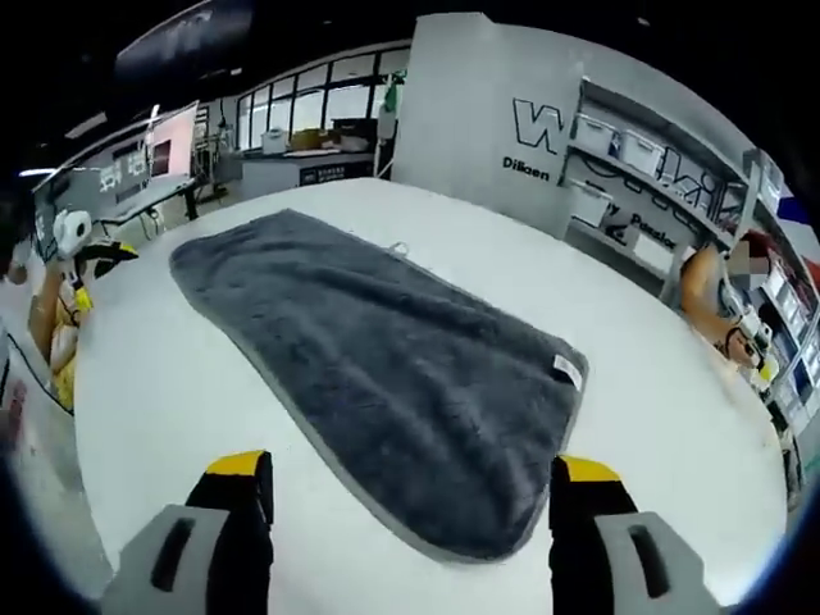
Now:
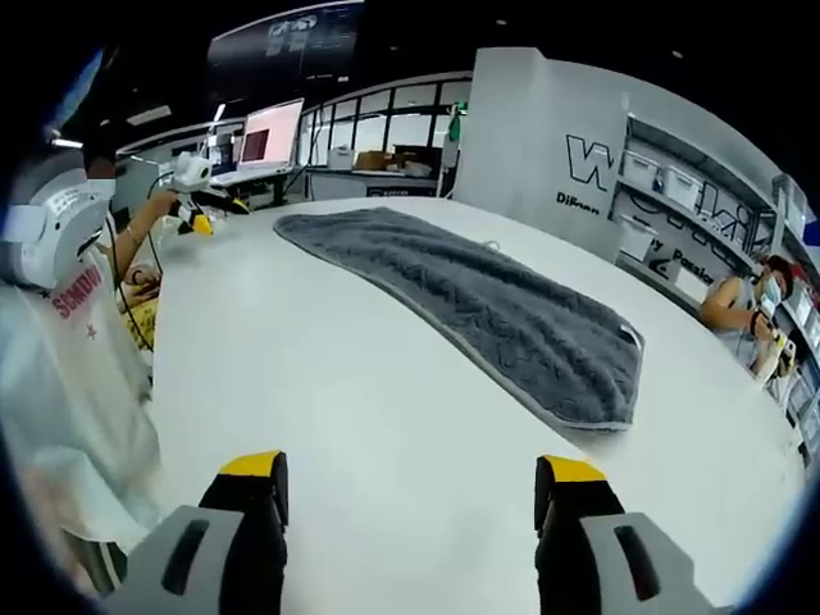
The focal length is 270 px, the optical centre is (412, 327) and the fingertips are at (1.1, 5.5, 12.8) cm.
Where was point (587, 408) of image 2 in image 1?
[472, 516]
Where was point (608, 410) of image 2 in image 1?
[503, 517]
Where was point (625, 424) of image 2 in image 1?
[525, 534]
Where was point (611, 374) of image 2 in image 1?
[519, 460]
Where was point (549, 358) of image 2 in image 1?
[428, 449]
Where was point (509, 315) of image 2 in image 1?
[380, 387]
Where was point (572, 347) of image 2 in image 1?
[466, 428]
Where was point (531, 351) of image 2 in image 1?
[402, 443]
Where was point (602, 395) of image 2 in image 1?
[499, 496]
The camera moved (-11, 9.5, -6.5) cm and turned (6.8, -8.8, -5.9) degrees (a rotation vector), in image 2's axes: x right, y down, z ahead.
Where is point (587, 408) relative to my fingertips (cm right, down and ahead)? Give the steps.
In image 1: (472, 516)
Lens distortion: too large to triangulate
Estimated depth: about 20.3 cm
Right of the camera: about 16.2 cm
Down from the camera: about 7.4 cm
Offset = (right, down, depth) - fingertips = (16.2, 7.4, 20.3) - (1.1, 5.5, 12.8) = (15.1, 1.9, 7.5) cm
Would closing now pinch that exact spot? no
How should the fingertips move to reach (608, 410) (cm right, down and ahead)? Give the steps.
In image 1: (503, 517)
Lens distortion: too large to triangulate
Estimated depth: about 19.9 cm
Right of the camera: about 18.7 cm
Down from the camera: about 7.9 cm
Offset = (right, down, depth) - fingertips = (18.7, 7.9, 19.9) - (1.1, 5.5, 12.8) = (17.6, 2.4, 7.1) cm
Would closing now pinch that exact spot? no
